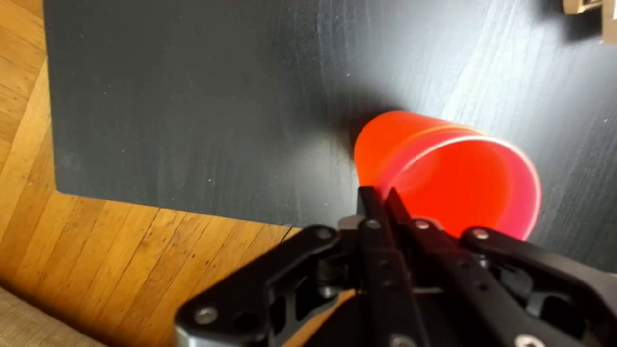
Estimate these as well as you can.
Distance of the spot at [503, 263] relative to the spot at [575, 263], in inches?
0.8 in
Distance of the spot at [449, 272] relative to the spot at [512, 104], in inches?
8.1 in
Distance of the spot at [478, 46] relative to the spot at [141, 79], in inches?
9.1 in
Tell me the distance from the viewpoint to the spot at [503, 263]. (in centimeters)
11.0 cm
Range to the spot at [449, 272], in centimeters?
9.4 cm
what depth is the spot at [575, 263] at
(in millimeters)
105 mm
